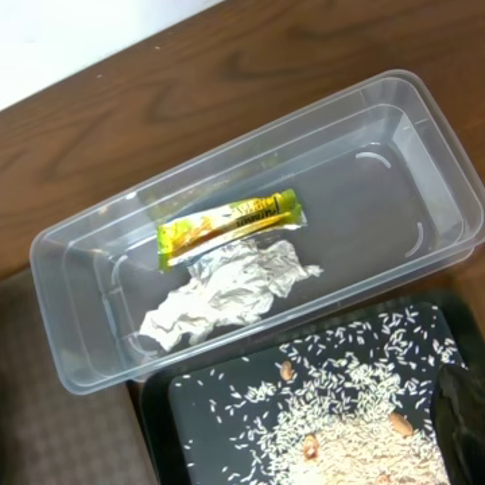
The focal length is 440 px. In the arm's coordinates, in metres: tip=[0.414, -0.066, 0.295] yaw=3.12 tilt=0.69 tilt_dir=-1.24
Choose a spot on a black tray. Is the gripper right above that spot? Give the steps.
Black tray: pixel (221, 361)
Spot straight below the gripper: (307, 352)
Offset right in the picture ≈ -0.076 m
Offset up in the picture ≈ -0.010 m
Picture right, in the arm's axes = (cos(yaw), sin(yaw)) = (cos(3.12), sin(3.12)) = (-1.000, 0.022)
Picture up, in the arm's axes = (-sin(yaw), cos(yaw)) = (-0.022, -1.000)
Move = offset right × picture right + offset up × picture up = -0.076 × (-1.000, 0.022) + (-0.010) × (-0.022, -1.000) = (0.076, 0.008) m
New position = tip + move = (0.414, -0.066) + (0.076, 0.008) = (0.490, -0.058) m
Length of the move = √(0.076² + 0.008²) = 0.076 m
Lined up (within 0.02 m)? 0.076 ≥ 0.02, so no
